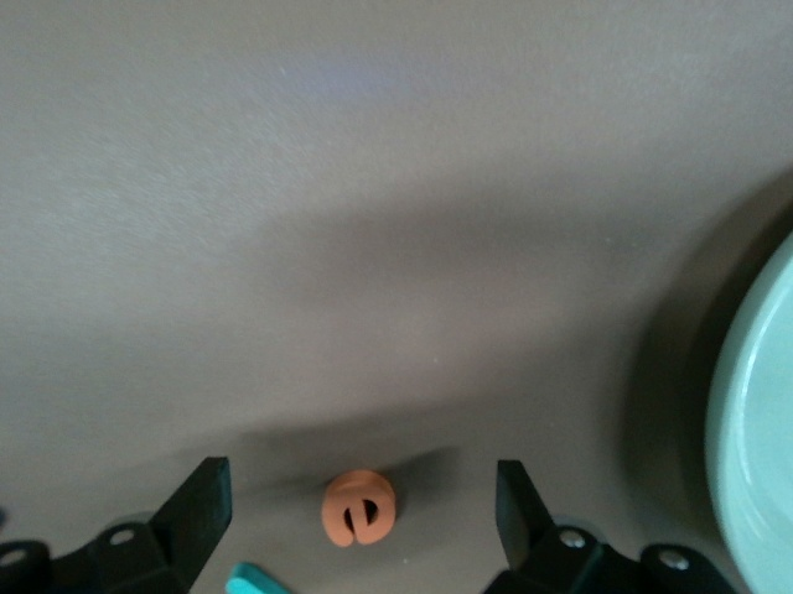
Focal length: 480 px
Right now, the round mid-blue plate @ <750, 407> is 13.3 cm from the gripper tips.
